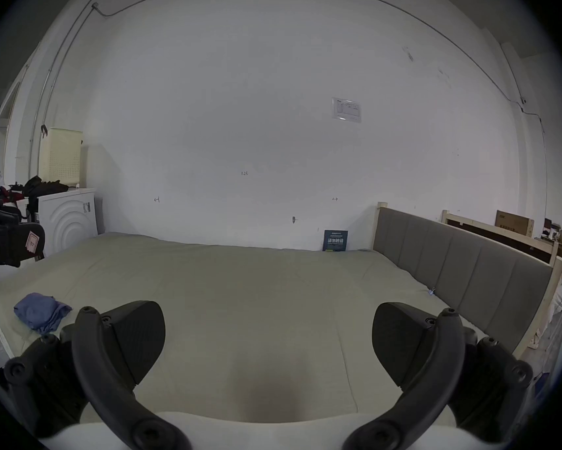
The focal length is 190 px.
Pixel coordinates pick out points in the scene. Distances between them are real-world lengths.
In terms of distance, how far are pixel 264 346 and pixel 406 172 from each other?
1.45 metres

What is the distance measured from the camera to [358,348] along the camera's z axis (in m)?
0.42

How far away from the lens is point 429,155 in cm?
116.4

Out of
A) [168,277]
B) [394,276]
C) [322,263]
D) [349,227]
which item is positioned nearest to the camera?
[168,277]

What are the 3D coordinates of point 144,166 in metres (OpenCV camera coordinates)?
(-0.997, -0.419, 1.072)

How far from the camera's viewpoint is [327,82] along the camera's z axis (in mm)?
1020

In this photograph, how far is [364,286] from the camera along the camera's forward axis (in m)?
0.73

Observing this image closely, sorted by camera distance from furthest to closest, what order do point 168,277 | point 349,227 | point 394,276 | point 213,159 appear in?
point 349,227, point 213,159, point 394,276, point 168,277

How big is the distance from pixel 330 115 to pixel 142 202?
148.0cm

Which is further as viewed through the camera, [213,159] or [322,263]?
[213,159]

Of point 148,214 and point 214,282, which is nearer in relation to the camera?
point 214,282

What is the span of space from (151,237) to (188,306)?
0.96 meters

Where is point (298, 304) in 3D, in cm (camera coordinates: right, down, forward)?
(6.4, 27.7, 61.7)

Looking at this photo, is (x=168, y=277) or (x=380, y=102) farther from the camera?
(x=380, y=102)

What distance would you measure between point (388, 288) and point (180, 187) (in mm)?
1334

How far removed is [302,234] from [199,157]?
0.86m

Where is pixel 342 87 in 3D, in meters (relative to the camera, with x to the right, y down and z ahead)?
(0.447, -0.949, 1.033)

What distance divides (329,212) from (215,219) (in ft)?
2.50

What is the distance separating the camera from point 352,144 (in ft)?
3.72

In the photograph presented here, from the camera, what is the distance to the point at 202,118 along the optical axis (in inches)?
40.78

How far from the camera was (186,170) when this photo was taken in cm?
110.7

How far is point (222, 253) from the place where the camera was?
3.314ft

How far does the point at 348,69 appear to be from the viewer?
0.99m
